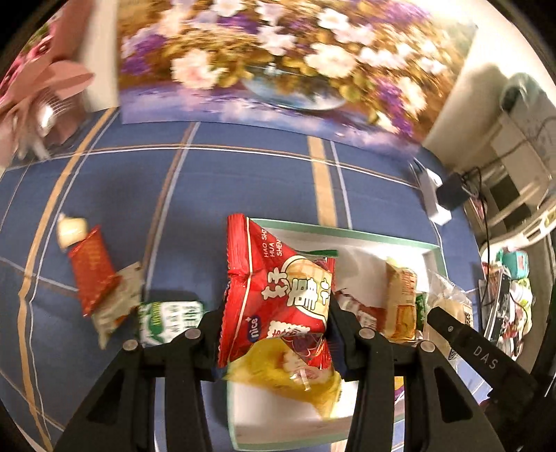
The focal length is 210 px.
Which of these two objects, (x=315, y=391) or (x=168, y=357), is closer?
(x=168, y=357)

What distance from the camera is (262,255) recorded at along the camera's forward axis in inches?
3.53

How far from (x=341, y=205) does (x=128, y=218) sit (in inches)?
11.17

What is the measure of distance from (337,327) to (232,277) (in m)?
0.048

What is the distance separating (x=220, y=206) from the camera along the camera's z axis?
0.250 meters

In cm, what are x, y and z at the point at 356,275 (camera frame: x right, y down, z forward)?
(9.6, 4.4, 24.5)

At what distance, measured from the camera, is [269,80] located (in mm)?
262

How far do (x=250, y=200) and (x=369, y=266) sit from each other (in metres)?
0.173

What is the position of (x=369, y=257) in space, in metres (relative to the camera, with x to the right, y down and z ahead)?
(0.121, 0.025, 0.259)

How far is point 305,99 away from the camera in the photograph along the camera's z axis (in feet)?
0.947

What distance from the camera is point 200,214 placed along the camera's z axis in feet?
0.788

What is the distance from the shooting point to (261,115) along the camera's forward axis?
0.313 m

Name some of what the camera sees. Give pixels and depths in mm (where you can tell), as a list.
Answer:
- blue cloth (243,174): 278 mm
- white tray (348,236): 245 mm
- large flower painting (278,59): 233 mm
- red foil bar (92,269)
- small cream-coloured sweet (71,231)
- pink bouquet (38,83)

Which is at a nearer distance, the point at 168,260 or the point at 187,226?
the point at 168,260

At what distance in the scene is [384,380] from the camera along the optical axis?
4.9 cm

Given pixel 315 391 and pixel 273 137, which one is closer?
pixel 315 391

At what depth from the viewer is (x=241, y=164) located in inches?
11.20

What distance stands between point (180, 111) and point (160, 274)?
27.2 centimetres
